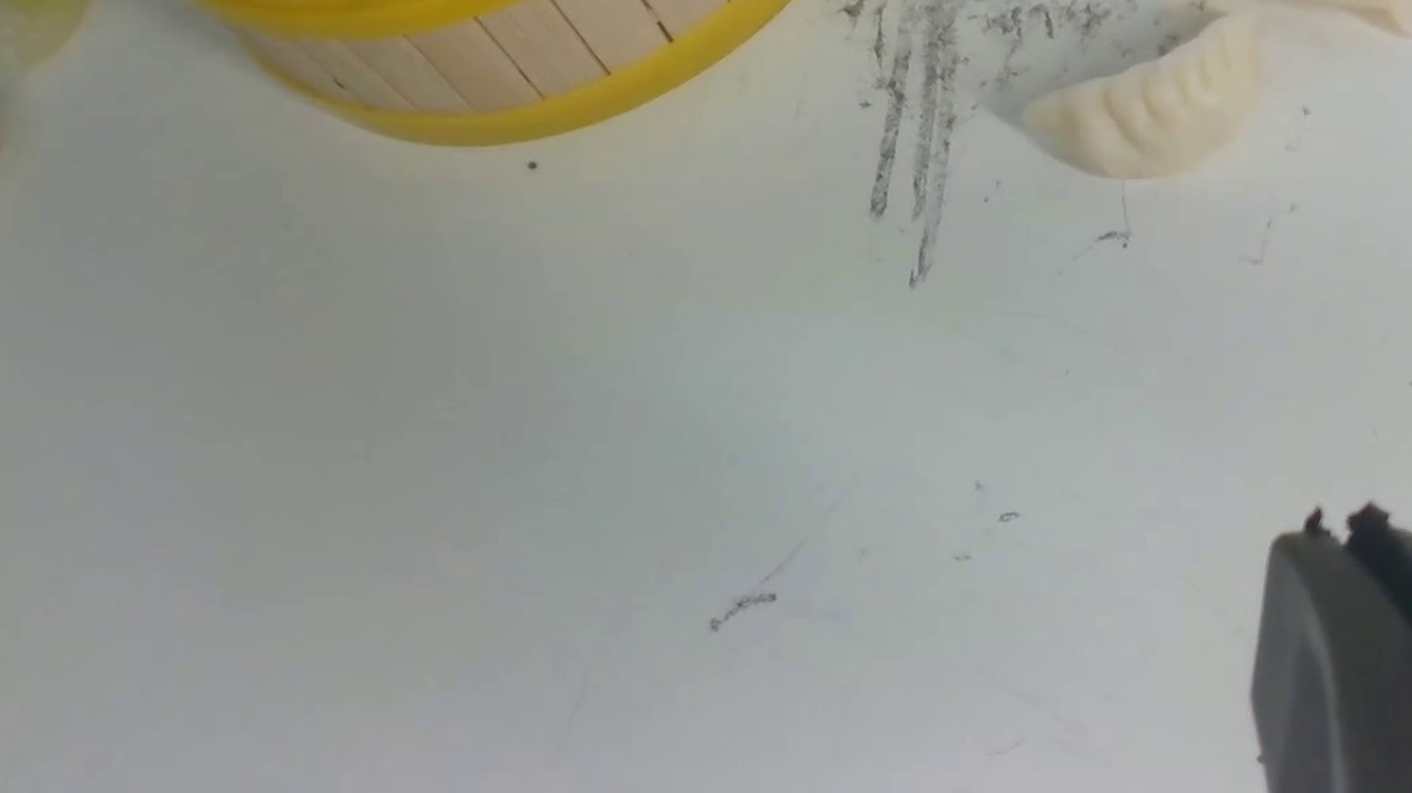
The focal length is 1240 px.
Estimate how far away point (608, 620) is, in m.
0.292
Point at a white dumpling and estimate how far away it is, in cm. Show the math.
Location: (1136, 125)
Opposite edges: (1062, 156), (1259, 71)
Apparent span = sqrt((1259 - 1062)^2 + (156 - 71)^2) = 215 px
True span: about 4.8 cm
Distance from the camera = focal length * true span / apparent span = 1240 * 4.8 / 215 = 27.7 cm
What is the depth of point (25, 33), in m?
0.431
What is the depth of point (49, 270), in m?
0.386
